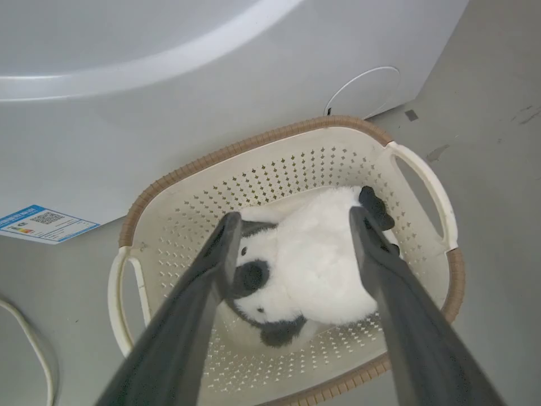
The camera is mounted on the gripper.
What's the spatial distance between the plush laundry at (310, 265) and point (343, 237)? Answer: Approx. 0.044 meters
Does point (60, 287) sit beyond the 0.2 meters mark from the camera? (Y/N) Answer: Y
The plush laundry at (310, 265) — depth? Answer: Approx. 0.274 meters
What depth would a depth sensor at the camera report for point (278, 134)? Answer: Approx. 0.298 meters
